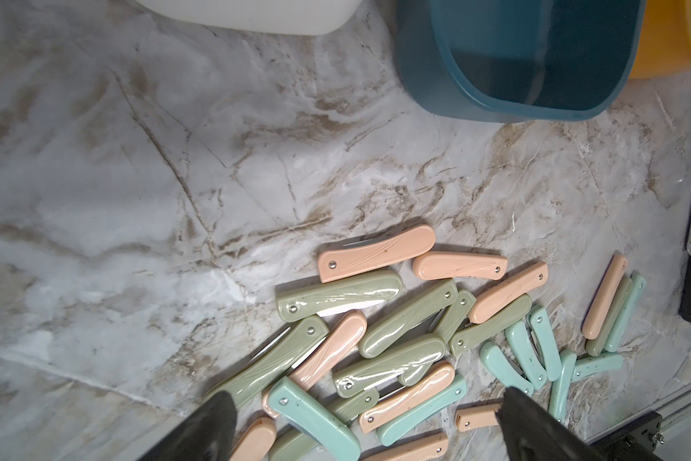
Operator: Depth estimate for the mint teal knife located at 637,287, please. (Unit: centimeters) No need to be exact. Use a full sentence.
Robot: The range from the camera to the mint teal knife located at 637,287 is 34cm.
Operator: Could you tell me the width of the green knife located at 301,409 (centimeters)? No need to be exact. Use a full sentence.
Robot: A grasp on the green knife located at 301,409 requires a jaw opening of about 2cm.
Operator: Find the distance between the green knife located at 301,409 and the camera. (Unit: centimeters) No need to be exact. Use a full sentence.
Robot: The green knife located at 301,409 lies at roughly 20cm from the camera.
